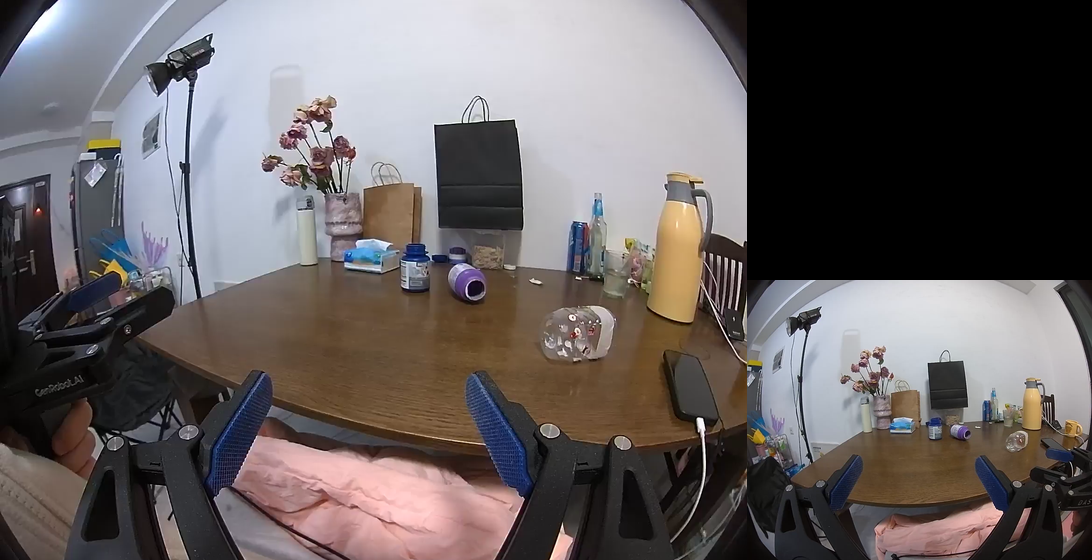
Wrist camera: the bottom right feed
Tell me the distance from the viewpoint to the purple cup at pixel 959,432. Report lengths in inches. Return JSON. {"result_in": 22.7}
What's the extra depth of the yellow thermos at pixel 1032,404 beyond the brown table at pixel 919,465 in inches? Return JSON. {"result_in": 7.7}
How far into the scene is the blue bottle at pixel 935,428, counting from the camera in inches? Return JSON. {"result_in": 24.3}
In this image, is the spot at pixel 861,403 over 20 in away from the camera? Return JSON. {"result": true}
